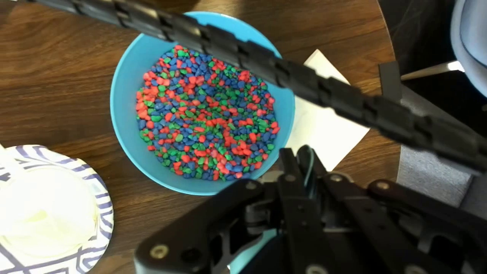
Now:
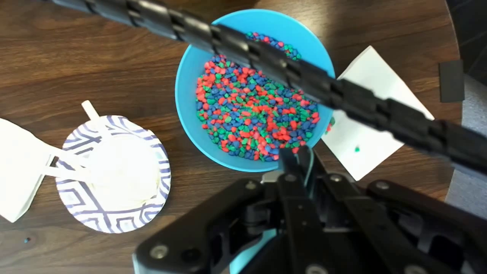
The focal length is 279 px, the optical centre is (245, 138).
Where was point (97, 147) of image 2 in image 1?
[5, 187]
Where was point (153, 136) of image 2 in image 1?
[84, 166]
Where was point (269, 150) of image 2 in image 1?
[230, 168]
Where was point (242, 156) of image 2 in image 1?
[199, 178]
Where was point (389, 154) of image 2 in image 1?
[344, 156]
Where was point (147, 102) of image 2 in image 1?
[71, 123]
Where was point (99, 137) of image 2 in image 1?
[7, 174]
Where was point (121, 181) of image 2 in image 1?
[46, 225]
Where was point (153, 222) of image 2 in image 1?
[95, 268]
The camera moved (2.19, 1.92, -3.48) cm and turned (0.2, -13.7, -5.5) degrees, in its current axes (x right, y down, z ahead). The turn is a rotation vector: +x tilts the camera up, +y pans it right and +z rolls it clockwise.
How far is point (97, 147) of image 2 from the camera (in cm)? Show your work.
Same point in image 1: (5, 187)
Lens distortion: small
Without the rotation = (5, 187) rotated by (-0.2, 13.7, 5.5) degrees = (100, 164)
Shift in y = 164 − 147 = 17 px
Pixels from centre = 164 − 138 = 26 px
Depth = (focal length × move down − pixels from centre × move ahead) ÷ shift = (279 × 1.92 − 26 × (-3.48)) ÷ 17 = (535.68 − (-90.48)) ÷ 17 = 626.16 ÷ 17 = 36.8 cm
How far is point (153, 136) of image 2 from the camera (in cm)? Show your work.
Same point in image 1: (84, 166)
Lens distortion: small
Without the rotation = (84, 166) rotated by (-0.2, 13.7, 5.5) degrees = (162, 153)
Shift in y = 153 − 136 = 17 px
Pixels from centre = 153 − 138 = 15 px
Depth = (focal length × move down − pixels from centre × move ahead) ÷ shift = (279 × 1.92 − 15 × (-3.48)) ÷ 17 = (535.68 − (-52.2)) ÷ 17 = 587.88 ÷ 17 = 34.6 cm
